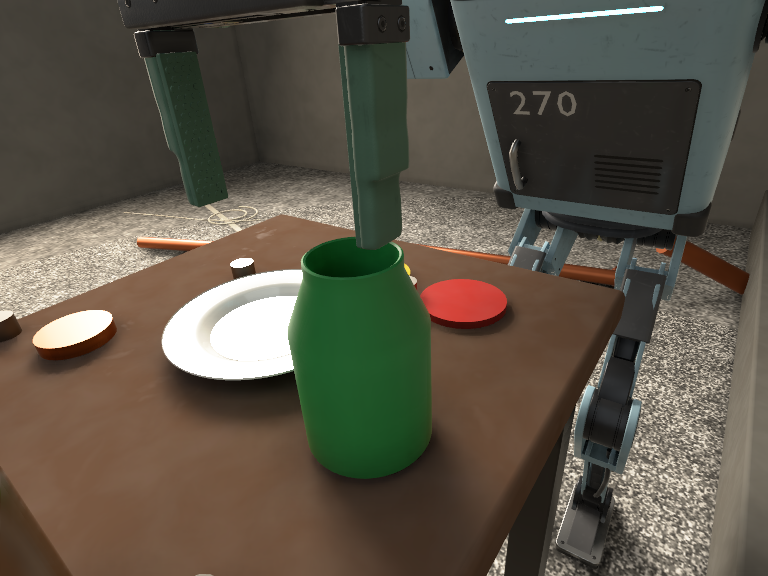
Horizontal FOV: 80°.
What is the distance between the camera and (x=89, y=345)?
1.450 feet

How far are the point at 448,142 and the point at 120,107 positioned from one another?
8.612 ft

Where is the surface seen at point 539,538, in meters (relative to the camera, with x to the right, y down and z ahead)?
(0.214, 0.345, 0.627)

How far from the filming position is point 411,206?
10.550ft

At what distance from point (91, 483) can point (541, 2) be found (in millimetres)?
635

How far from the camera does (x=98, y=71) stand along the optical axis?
3.457 meters

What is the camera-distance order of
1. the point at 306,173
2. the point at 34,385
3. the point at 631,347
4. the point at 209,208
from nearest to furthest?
the point at 34,385 → the point at 631,347 → the point at 209,208 → the point at 306,173

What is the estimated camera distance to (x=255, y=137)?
15.470 feet

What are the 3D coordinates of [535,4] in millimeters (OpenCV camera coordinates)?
(177, -330, 530)

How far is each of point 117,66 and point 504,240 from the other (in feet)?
10.737

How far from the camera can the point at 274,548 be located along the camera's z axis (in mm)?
258

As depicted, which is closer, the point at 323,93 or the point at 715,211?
the point at 715,211

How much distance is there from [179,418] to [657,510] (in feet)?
3.888

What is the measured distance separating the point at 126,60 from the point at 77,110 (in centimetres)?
56.5

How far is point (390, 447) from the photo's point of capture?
281mm

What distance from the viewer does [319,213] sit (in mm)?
3201

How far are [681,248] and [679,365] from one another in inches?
37.83

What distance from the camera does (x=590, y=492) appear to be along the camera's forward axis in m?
1.006

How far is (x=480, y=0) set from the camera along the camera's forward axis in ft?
1.832

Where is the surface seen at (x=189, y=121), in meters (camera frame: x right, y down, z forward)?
(-0.099, -0.085, 0.231)

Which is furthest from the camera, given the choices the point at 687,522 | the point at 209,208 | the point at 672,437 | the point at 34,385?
the point at 209,208

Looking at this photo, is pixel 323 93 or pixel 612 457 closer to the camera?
pixel 612 457
